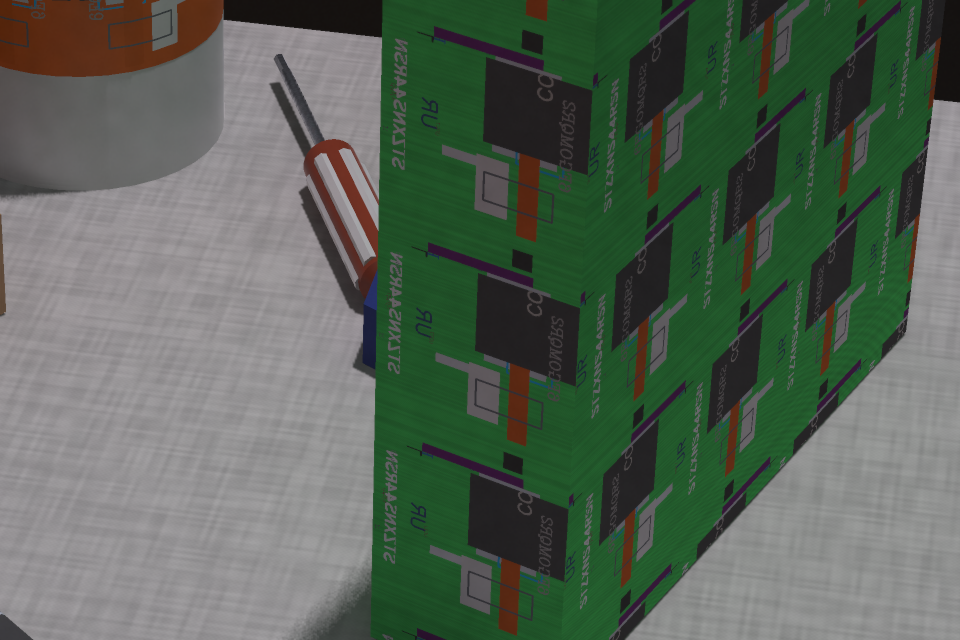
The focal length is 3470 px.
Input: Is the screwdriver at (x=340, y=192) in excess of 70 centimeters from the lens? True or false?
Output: True.
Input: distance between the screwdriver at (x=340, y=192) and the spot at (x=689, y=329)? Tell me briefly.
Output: Roughly 20.3 centimeters.
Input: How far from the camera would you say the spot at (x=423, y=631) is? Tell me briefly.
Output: 87.4 centimeters from the camera.
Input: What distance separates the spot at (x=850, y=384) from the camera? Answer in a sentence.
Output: It's about 98.3 centimeters away.
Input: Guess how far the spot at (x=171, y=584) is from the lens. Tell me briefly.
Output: Looks like 90.2 centimeters.
